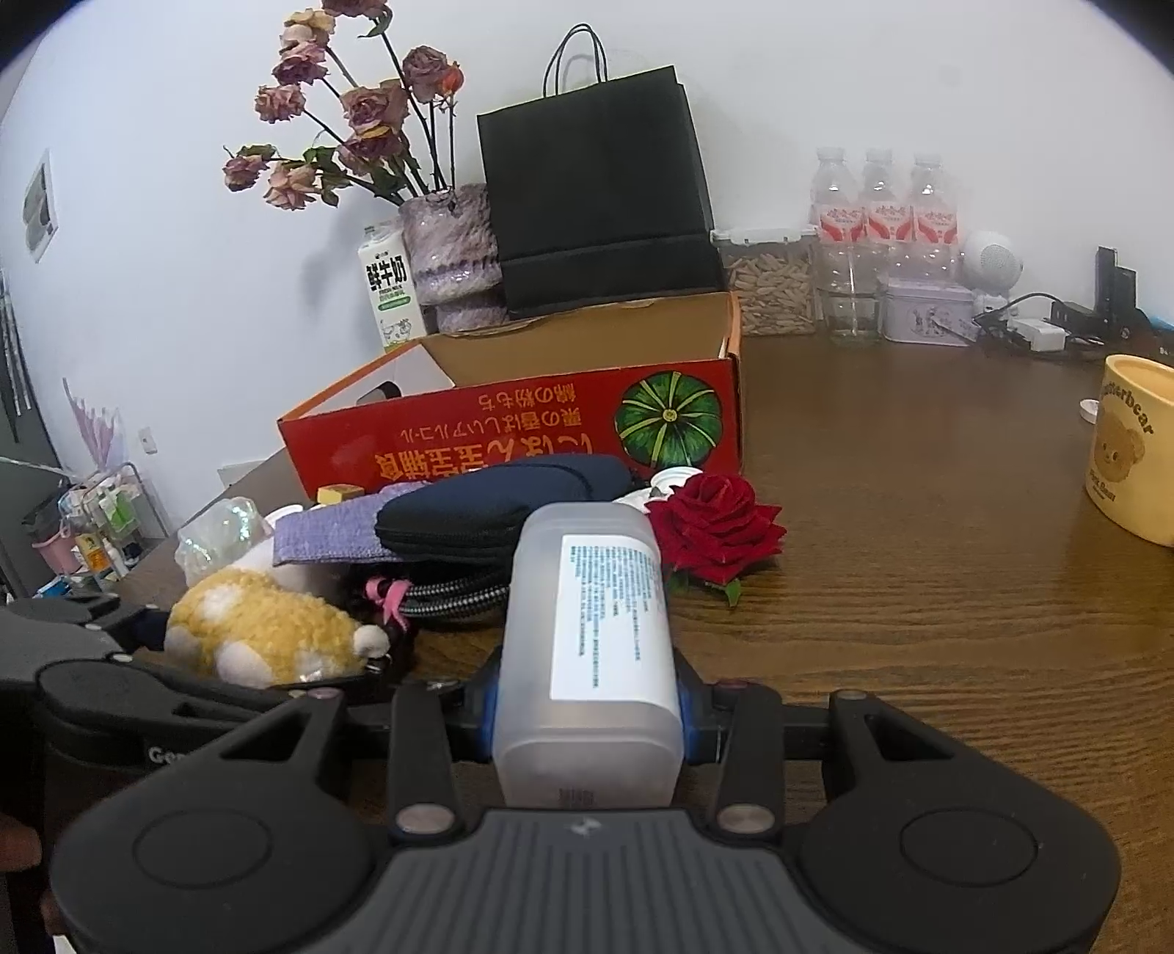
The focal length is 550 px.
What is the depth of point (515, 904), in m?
0.04
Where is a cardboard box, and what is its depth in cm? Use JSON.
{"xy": [637, 382], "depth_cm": 28.6}
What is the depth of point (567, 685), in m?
0.10
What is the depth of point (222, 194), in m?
0.76
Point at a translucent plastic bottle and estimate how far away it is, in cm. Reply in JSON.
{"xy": [588, 710], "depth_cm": 9.2}
